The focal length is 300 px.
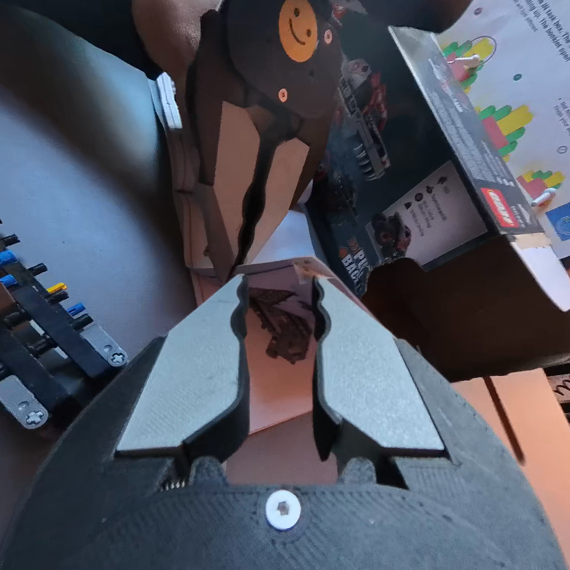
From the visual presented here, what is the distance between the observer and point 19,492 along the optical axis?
0.430 ft

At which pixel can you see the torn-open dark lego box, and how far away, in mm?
(425, 190), 217 mm

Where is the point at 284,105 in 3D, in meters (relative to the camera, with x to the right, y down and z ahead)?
(0.000, -0.098, 0.171)

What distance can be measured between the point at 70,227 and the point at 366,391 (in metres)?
0.212

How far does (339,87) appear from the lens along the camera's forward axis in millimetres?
273

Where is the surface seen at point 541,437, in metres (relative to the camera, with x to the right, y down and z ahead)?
(0.338, 0.202, 0.378)

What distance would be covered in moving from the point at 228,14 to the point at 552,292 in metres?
0.228

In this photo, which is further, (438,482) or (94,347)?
(94,347)

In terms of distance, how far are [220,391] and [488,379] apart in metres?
0.418

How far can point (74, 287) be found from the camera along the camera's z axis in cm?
18.2

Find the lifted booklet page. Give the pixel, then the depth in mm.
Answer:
[279,320], 244 mm

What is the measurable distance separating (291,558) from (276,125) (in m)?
0.203

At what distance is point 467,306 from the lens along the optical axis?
0.835ft

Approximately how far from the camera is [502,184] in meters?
0.225

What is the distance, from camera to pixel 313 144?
196 millimetres

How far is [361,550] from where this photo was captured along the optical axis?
42 millimetres

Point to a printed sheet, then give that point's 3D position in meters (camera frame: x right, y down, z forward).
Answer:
(557, 87), at (0.254, -0.182, 0.294)

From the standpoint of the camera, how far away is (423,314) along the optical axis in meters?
0.306

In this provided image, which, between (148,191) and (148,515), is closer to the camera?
(148,515)

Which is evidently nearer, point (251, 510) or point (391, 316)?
point (251, 510)
